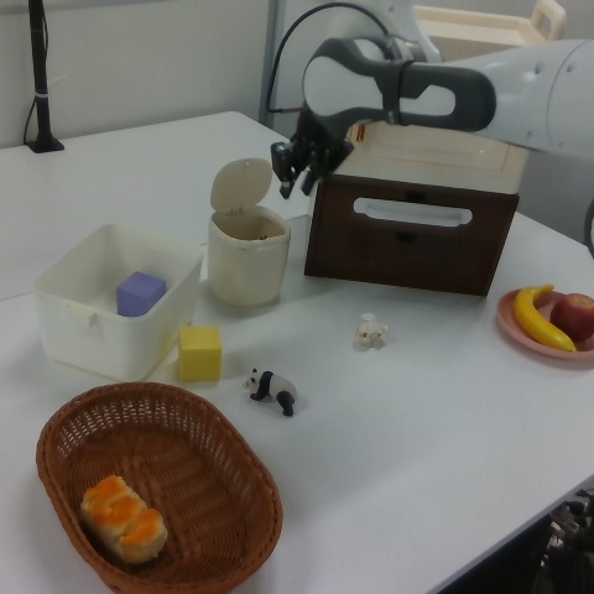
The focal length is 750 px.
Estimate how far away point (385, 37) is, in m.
0.89
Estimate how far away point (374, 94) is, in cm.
81.3
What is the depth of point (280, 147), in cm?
107.7
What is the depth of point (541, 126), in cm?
71.3
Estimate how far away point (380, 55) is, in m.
0.86
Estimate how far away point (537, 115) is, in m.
0.71
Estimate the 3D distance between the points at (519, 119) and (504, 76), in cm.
4.4
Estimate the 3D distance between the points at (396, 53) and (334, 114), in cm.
10.0
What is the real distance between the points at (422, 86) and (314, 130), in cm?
29.3
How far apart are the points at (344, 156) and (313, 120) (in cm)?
11.7
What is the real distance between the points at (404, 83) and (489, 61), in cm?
8.8
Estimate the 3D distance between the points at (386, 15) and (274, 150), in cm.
25.7
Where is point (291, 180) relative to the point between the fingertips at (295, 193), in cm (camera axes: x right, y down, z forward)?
-0.8, -1.3, -5.1
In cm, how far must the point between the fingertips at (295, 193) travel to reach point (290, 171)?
5.7
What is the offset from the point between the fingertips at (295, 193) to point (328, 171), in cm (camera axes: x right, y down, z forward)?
5.0, -3.1, -2.3
